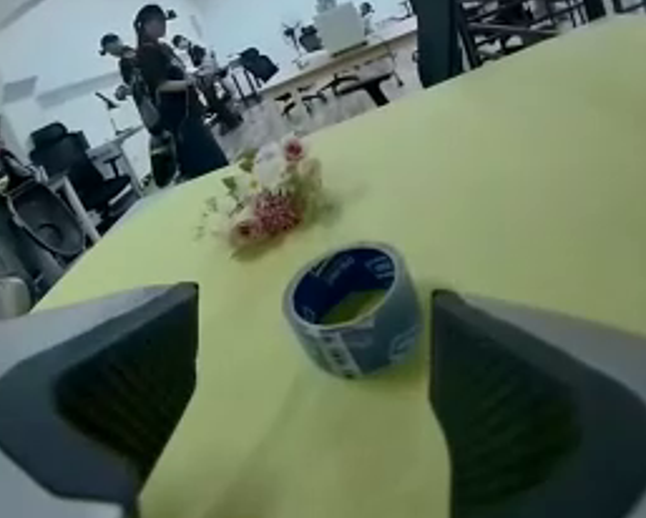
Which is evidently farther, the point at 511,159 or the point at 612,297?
the point at 511,159

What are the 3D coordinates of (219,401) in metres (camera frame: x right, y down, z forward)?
(-0.074, 0.109, 0.293)

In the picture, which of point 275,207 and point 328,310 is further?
point 275,207

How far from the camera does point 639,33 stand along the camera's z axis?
465 millimetres

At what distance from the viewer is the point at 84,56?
323.9cm

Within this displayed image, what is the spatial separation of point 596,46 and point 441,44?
677mm

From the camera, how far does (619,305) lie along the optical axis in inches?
8.38

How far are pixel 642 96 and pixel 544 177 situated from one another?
0.628 ft

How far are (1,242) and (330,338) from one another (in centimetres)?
256.6

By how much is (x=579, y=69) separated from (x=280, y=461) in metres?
0.621

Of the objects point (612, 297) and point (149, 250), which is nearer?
point (612, 297)

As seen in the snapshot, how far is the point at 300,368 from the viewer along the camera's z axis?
0.291 m

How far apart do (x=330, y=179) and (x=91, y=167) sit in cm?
332.5

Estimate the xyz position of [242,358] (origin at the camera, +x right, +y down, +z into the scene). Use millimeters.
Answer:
(-64, 82, 321)

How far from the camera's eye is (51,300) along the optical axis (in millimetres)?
557

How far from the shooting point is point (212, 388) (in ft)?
1.001

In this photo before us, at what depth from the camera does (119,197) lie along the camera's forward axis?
3051mm

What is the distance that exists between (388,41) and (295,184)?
5.581 feet

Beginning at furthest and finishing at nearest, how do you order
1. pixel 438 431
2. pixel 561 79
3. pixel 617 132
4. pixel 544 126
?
pixel 561 79
pixel 544 126
pixel 617 132
pixel 438 431

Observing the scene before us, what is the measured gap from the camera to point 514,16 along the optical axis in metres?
2.279

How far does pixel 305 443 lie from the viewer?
241mm

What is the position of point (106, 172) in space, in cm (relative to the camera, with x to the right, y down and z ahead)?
(-205.8, -70.4, 326.3)

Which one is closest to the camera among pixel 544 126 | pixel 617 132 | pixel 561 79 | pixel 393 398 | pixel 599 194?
pixel 393 398
